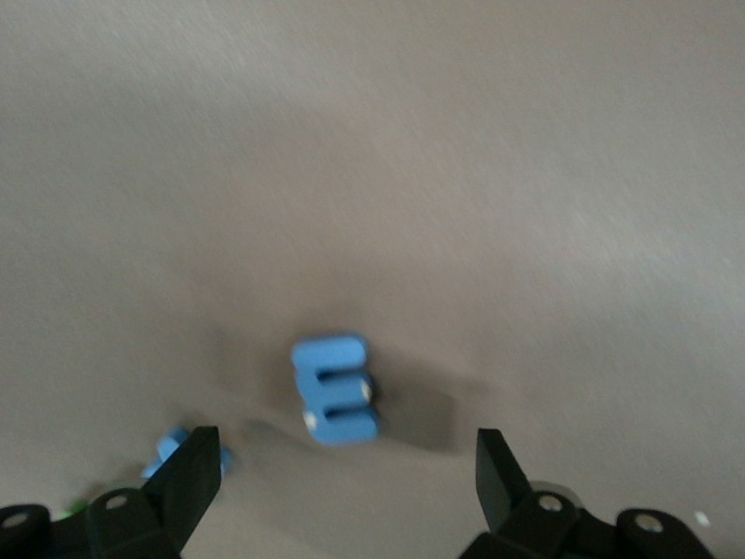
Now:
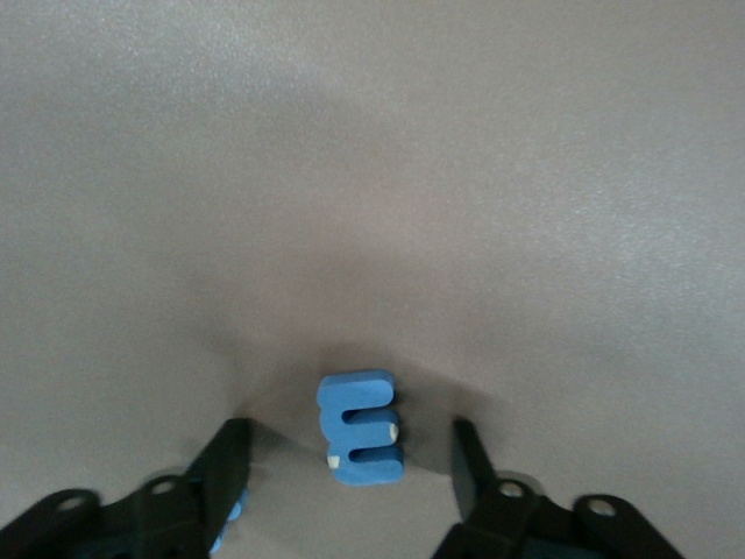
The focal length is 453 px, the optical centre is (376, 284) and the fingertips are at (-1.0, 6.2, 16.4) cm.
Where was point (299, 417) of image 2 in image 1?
[277, 380]
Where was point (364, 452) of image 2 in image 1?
[340, 412]
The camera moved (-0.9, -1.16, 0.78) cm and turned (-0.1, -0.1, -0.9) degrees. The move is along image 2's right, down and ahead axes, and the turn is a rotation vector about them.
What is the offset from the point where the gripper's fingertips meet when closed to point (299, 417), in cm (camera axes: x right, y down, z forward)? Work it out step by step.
Match in image 1: (277, 380)
Lens distortion: small
With the camera's turn undone = (277, 380) rotated by (0.1, 0.1, 0.9) degrees = (276, 378)
Shift in y = 378 - 417 = -39 px
Pixels from centre = 378 - 284 = 94 px
Depth = (focal length * move down - pixels from centre * move ahead) / shift = (453 * (-1.16) - 94 * 0.78) / (-39) = (-525.48 - 73.32) / (-39) = -598.8 / (-39) = 15.4 cm
Right of the camera = (x - centre x) * depth / focal length = (299 - 376) * 15.4 / 453 = -2.6 cm
Down from the camera = (y - centre y) * depth / focal length = (417 - 284) * 15.4 / 453 = 4.5 cm
From the fingertips = (right, down, depth) - fingertips = (-2.6, 4.5, 15.4) - (-1.0, 6.2, 16.4) = (-1.6, -1.7, -1.0) cm
Would the fingertips close on that exact spot? no
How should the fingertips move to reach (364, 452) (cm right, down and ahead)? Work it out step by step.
Match in image 1: (340, 412)
Lens distortion: small
With the camera's turn undone = (340, 412) rotated by (0.1, 0.1, 0.9) degrees = (339, 411)
Shift in y = 411 - 452 = -41 px
Pixels from centre = 411 - 284 = 127 px
Depth = (focal length * move down - pixels from centre * move ahead) / shift = (453 * (-1.16) - 127 * 0.78) / (-41) = (-525.48 - 99.06) / (-41) = -624.54 / (-41) = 15.2 cm
Right of the camera = (x - centre x) * depth / focal length = (364 - 376) * 15.2 / 453 = -0.4 cm
Down from the camera = (y - centre y) * depth / focal length = (452 - 284) * 15.2 / 453 = 5.6 cm
From the fingertips = (right, down, depth) - fingertips = (-0.4, 5.6, 15.2) - (-1.0, 6.2, 16.4) = (0.6, -0.6, -1.2) cm
Would the fingertips close on that exact spot? yes
